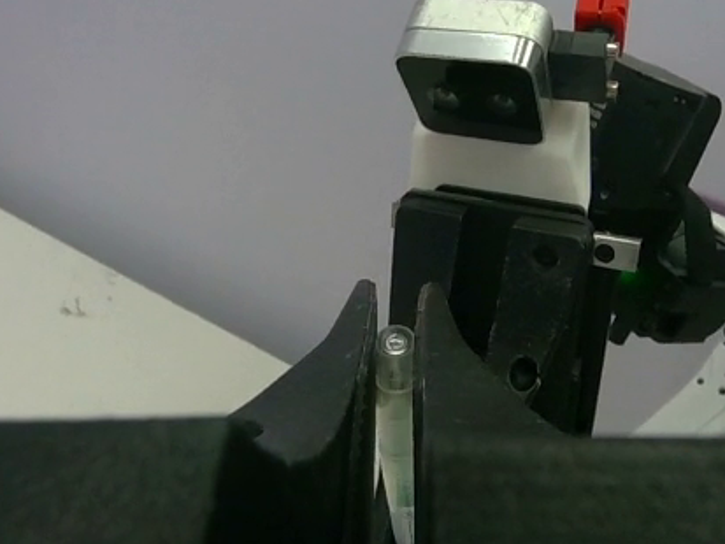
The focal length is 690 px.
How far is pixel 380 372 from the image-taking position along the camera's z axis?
0.124m

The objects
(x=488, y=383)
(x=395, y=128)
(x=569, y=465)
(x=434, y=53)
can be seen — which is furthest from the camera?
(x=395, y=128)

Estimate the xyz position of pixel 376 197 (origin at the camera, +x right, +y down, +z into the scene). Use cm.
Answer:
(1.7, -8.4, 76.8)

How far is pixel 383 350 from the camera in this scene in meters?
0.124

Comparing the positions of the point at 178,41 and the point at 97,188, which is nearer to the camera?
the point at 178,41

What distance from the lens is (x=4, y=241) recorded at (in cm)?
78.6

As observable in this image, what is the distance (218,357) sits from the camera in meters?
0.772

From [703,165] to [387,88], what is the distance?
338mm

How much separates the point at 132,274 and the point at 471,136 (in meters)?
0.743

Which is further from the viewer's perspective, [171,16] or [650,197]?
[171,16]

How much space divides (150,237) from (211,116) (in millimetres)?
172

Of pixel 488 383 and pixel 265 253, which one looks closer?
pixel 488 383

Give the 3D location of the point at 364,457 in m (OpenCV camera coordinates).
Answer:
(0.001, 0.029, 0.111)

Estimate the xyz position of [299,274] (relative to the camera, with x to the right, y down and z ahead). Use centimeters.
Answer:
(-7.3, 0.2, 82.2)

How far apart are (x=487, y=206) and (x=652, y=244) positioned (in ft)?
0.414

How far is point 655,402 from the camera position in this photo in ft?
2.573

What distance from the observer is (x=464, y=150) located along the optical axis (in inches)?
8.09

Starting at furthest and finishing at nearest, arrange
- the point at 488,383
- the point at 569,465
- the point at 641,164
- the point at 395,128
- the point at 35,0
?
the point at 35,0
the point at 395,128
the point at 641,164
the point at 488,383
the point at 569,465

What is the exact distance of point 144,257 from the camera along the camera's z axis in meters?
0.863

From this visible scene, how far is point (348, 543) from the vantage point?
0.309 ft

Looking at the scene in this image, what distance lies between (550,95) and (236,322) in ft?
2.339

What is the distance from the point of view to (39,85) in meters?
0.824

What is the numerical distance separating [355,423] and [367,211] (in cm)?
68.4
